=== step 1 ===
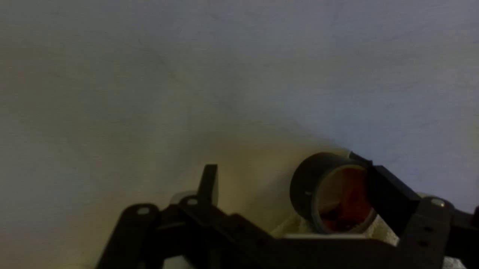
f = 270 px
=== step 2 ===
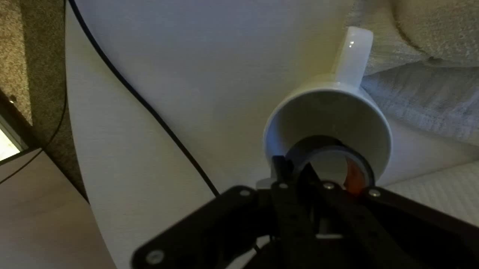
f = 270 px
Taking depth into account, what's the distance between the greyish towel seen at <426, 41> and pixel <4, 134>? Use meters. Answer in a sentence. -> That's roughly 1.848 m.
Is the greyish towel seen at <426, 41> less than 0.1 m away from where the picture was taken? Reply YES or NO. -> NO
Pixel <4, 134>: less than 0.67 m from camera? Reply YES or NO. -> NO
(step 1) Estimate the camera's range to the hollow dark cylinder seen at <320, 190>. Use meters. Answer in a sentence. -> Its depth is about 0.159 m.
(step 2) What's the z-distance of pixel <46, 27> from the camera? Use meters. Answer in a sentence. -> It's 1.201 m away.
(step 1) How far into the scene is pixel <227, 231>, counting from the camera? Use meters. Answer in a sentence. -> Pixel <227, 231> sits about 0.089 m away.
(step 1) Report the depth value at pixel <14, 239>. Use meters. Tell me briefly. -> Close to 0.203 m.
